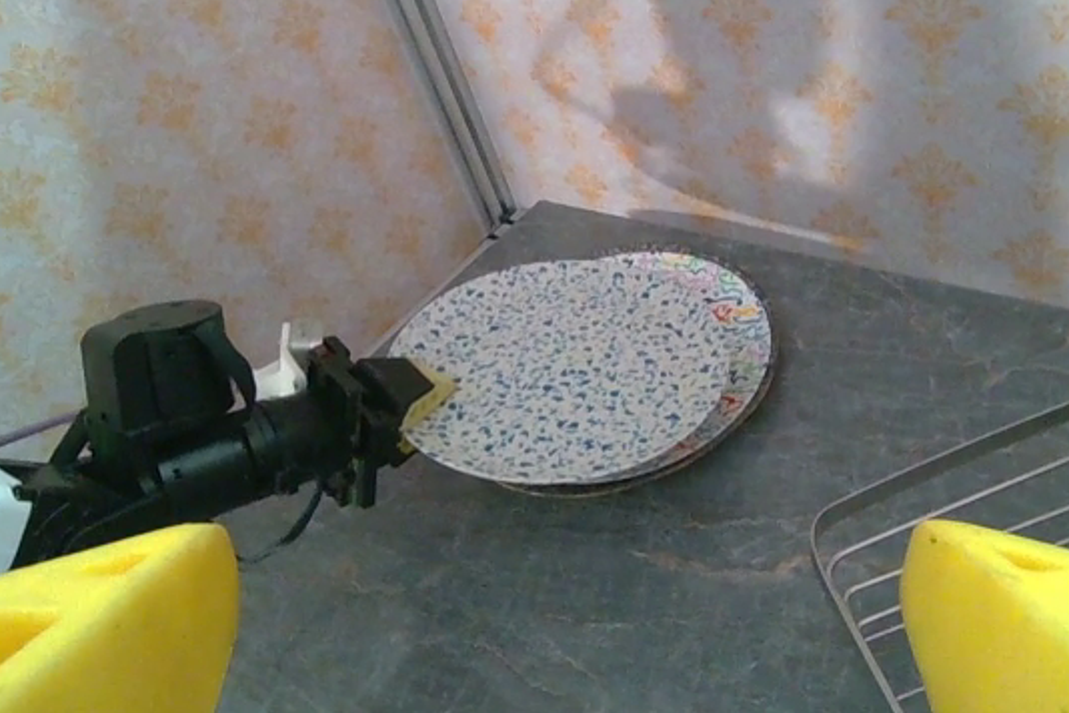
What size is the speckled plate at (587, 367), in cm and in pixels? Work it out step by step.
Actual span: about 19.8 cm
Opposite edges: (457, 393), (724, 340)
Span in the image = sqrt((724 - 457)^2 + (393 - 340)^2) = 272 px
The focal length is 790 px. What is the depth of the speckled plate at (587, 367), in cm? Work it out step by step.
Distance from the camera = focal length * actual span / span in the image = 790 * 19.8 / 272 = 57.5 cm
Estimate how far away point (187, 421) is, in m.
0.422
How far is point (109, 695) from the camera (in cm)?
6.9
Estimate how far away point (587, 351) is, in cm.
59.6
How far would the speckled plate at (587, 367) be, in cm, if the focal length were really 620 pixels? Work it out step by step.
Distance from the camera = focal length * actual span / span in the image = 620 * 19.8 / 272 = 45.1 cm
